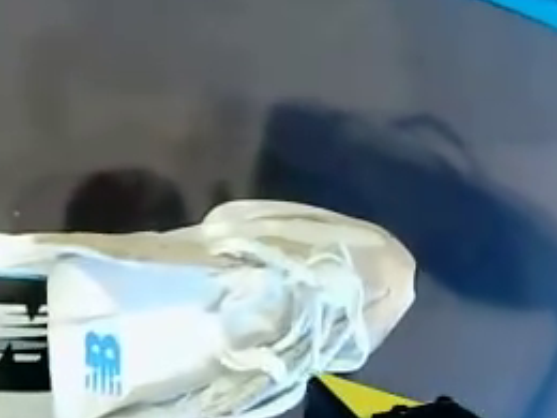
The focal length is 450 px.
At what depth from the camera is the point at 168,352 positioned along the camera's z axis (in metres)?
0.159

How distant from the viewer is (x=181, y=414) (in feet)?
0.527

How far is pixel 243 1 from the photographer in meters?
0.280

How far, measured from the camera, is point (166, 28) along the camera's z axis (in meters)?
0.257

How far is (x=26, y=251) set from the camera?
13.9 cm

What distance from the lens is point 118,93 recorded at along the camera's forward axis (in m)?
0.243

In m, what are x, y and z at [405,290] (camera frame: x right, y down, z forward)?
(0.072, 0.043, 0.240)

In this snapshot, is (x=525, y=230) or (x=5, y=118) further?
(x=525, y=230)

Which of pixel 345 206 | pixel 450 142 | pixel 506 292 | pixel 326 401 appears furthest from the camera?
pixel 506 292

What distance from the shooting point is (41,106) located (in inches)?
8.82

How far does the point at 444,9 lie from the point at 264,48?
19.7 cm

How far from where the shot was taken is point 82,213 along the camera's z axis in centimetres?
23.2

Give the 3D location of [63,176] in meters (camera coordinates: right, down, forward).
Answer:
(-0.118, -0.018, 0.228)

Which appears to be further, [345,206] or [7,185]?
[345,206]

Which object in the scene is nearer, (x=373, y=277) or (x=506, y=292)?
(x=373, y=277)

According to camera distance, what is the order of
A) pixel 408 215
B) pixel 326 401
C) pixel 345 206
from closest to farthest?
pixel 326 401, pixel 345 206, pixel 408 215

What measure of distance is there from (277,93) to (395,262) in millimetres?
128

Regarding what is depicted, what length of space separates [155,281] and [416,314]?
23.6 centimetres

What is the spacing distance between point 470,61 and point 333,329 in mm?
298

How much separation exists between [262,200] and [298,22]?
0.418 feet

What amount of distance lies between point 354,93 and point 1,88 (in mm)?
231

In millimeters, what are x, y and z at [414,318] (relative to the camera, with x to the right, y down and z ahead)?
(107, 80, 327)

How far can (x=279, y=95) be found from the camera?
28.6 centimetres
